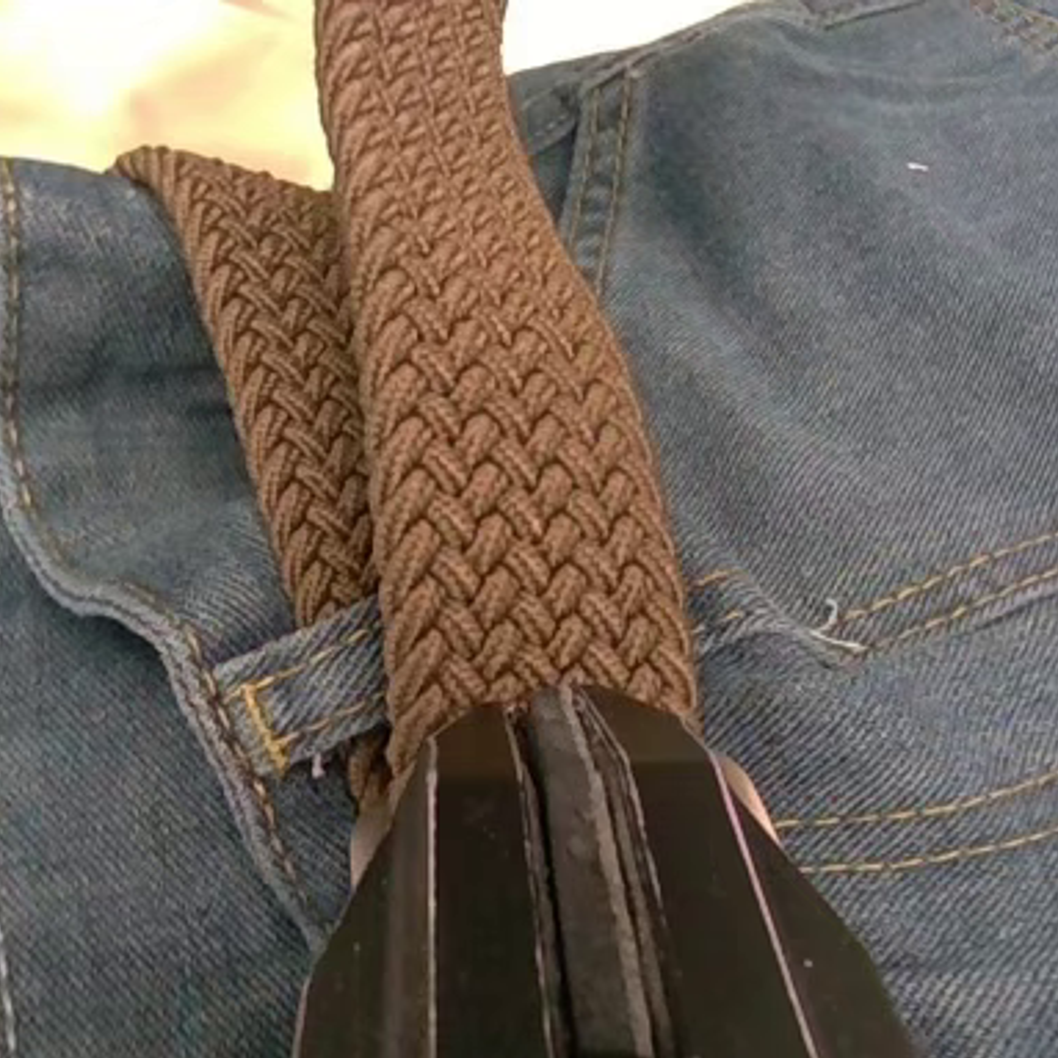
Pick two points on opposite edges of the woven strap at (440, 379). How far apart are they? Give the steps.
True span ≈ 4.6 cm
Edges: (244, 447), (605, 323)
Span in the image = √((605 − 244)² + (447 − 323)²) = 382 px
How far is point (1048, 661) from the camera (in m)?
0.127
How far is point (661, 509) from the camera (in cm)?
10.8
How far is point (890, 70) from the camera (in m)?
0.220
